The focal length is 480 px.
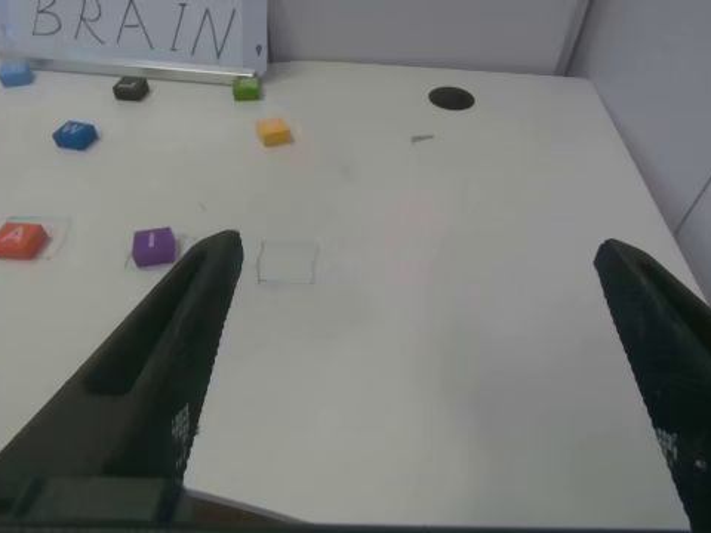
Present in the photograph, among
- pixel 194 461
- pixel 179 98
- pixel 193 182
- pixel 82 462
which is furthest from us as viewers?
pixel 179 98

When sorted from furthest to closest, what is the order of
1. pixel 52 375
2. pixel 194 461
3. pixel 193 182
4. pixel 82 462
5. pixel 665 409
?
pixel 193 182 → pixel 52 375 → pixel 194 461 → pixel 665 409 → pixel 82 462

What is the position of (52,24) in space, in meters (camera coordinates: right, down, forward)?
(-0.380, -0.305, 0.625)

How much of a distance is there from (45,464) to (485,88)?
2.171 feet

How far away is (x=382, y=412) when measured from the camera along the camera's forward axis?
1.071 feet

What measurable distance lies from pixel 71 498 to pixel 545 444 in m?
0.31

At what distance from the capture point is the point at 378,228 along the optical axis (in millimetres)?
449

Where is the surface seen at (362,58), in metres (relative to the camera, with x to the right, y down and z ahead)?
(0.010, -0.288, 0.668)

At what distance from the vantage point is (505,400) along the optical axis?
0.33 meters

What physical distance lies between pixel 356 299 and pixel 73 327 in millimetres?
216

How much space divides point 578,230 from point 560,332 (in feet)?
0.42

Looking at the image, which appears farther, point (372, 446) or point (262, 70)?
point (262, 70)

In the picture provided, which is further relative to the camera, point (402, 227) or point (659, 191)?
point (659, 191)

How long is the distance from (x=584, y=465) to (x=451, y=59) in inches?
21.73

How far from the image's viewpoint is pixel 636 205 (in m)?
0.47

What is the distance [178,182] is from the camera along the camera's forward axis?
1.609 feet

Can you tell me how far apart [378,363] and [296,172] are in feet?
0.79

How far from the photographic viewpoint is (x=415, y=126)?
0.57 metres

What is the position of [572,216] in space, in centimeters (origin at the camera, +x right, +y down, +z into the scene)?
(21.4, -4.9, 46.1)

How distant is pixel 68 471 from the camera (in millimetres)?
66

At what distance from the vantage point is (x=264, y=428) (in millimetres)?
319

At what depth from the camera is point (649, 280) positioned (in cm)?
10.4
